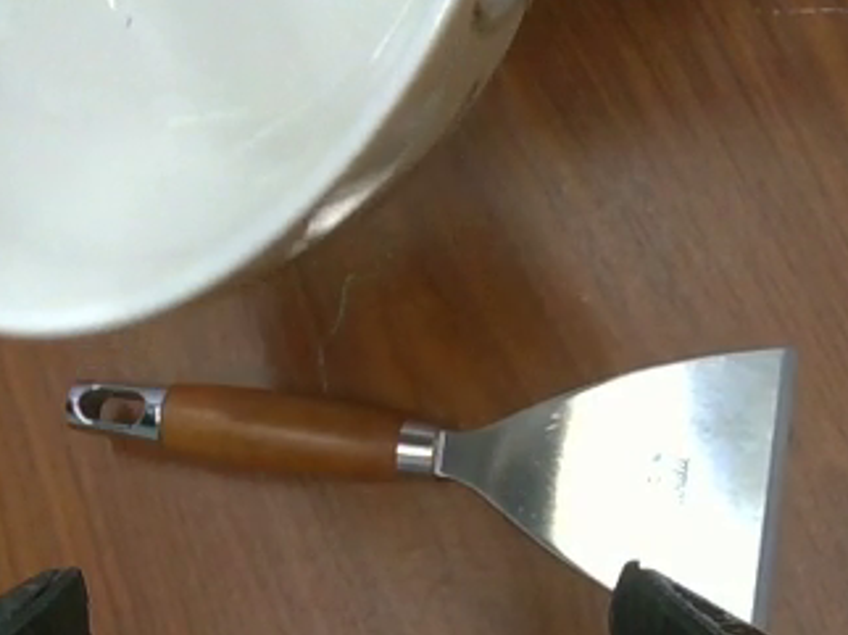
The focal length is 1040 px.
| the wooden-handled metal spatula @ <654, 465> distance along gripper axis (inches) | 4.6 |
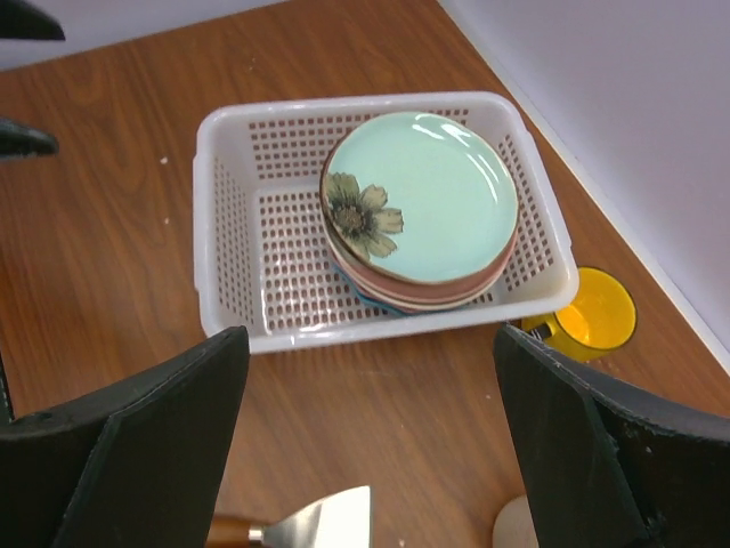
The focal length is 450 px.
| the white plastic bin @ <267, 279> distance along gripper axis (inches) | 9.4 |
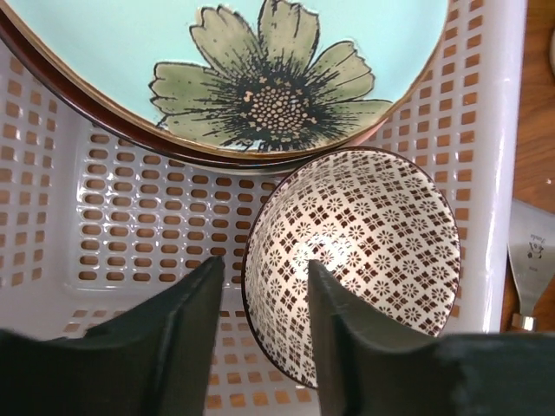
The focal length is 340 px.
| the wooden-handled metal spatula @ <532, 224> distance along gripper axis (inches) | 4.5 |
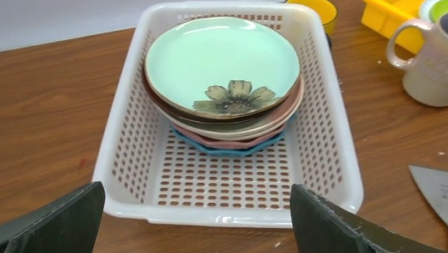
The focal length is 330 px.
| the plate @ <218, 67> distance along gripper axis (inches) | 10.9 |
